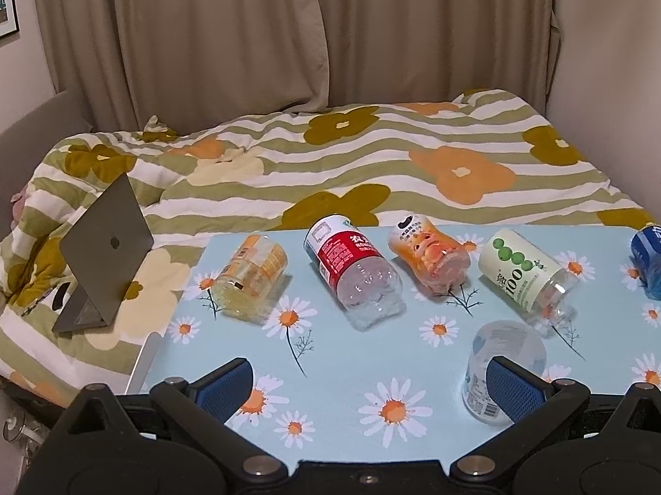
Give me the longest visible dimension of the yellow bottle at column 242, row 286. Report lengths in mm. 96 mm
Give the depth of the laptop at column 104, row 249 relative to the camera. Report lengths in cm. 59.9 cm
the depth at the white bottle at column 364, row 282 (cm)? 35.8 cm
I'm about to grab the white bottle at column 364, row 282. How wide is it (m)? 0.061 m
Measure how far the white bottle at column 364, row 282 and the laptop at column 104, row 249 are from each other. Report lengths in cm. 59.1 cm
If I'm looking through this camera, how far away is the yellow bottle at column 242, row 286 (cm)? 35.0 cm
